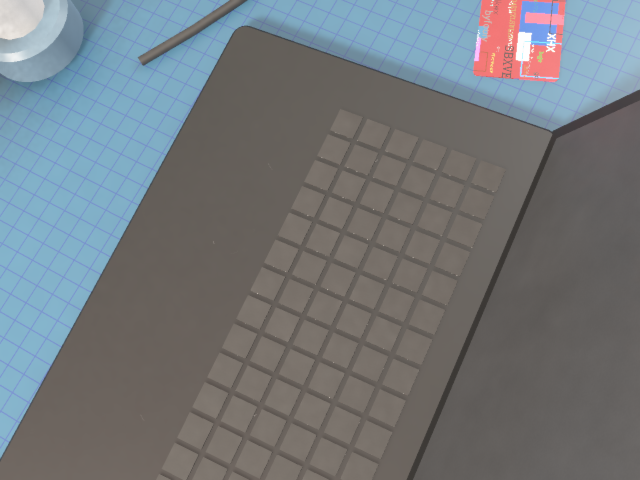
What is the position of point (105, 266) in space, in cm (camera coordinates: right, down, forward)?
(-13.4, 1.7, 52.1)

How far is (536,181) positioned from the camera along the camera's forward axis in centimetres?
49.5

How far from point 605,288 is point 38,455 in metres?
0.331

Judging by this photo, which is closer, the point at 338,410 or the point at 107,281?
the point at 338,410

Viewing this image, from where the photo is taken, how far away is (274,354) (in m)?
0.487

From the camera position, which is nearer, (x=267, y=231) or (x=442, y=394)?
(x=442, y=394)

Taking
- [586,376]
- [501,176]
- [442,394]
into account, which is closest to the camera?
[586,376]

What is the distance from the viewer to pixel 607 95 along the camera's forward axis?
525 mm

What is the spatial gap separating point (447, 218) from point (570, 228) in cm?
9.2

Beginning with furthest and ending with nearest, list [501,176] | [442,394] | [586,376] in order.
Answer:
1. [501,176]
2. [442,394]
3. [586,376]

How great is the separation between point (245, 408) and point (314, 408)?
0.040 metres

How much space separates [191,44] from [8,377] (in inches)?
9.88

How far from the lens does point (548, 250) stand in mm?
434

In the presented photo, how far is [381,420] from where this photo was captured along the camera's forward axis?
18.38 inches

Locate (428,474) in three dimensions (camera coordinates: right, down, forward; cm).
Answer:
(5.6, 12.2, 43.3)

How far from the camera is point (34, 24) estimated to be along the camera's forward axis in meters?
0.553

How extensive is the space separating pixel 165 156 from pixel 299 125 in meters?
0.089

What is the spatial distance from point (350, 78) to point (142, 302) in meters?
0.194

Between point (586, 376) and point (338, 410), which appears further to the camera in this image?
point (338, 410)

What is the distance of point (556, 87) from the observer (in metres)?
0.531

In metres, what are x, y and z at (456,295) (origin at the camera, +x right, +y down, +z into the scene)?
(0.079, 0.032, 0.485)

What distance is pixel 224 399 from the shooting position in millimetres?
482

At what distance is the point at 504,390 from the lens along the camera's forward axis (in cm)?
40.3
